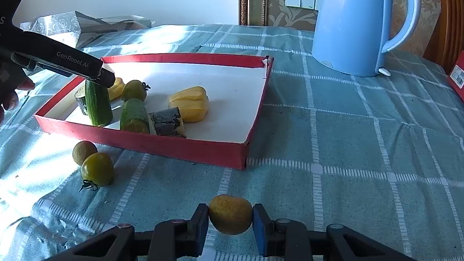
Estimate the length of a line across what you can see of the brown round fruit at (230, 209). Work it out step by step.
Physical span ≈ 2.3 cm
Endpoints: (230, 195), (230, 234)
Span in pixels = 234 - 195 = 39 px
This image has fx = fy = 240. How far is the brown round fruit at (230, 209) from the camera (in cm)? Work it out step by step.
Distance = focal length × physical span / span in pixels = 240 × 2.3 / 39 = 14.2 cm
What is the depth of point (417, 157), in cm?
24.0
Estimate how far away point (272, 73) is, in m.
0.384
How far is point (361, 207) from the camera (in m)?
0.201
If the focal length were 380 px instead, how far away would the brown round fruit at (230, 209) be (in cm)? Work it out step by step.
Distance = focal length × physical span / span in pixels = 380 × 2.3 / 39 = 22.4 cm
